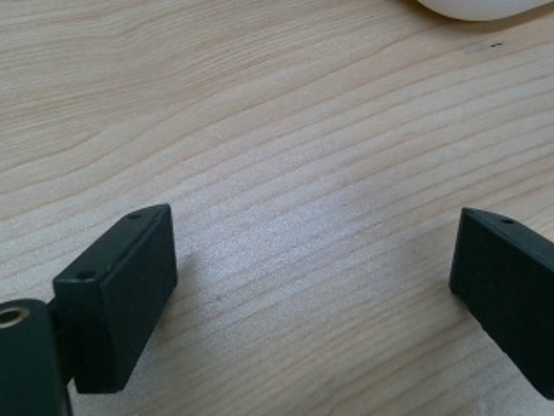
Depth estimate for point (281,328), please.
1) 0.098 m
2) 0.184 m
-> 1
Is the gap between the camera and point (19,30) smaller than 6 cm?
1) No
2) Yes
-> 1
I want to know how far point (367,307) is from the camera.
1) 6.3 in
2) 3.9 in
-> 2
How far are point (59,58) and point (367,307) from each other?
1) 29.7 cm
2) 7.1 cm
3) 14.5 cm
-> 3
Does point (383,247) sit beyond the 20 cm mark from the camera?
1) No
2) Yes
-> 1
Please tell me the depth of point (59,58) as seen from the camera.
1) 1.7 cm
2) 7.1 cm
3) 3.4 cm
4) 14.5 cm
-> 4
